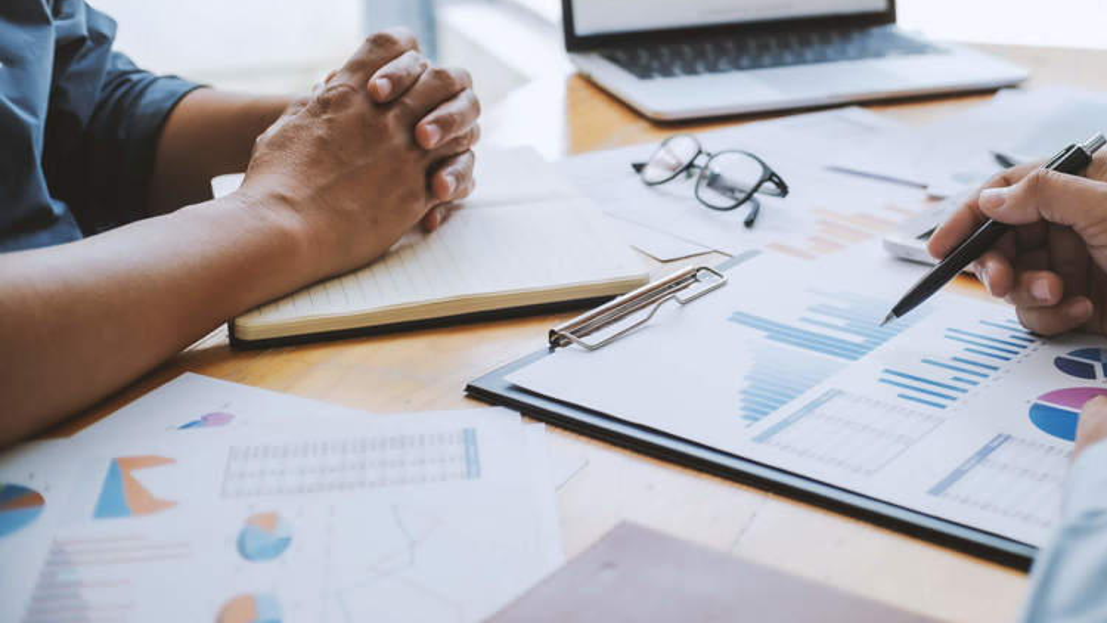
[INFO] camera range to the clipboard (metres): 0.71
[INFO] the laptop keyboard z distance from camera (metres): 1.27
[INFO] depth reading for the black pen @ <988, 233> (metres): 0.82
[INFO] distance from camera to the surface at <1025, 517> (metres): 0.67
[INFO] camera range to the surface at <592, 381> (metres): 0.76
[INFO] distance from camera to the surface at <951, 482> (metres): 0.69
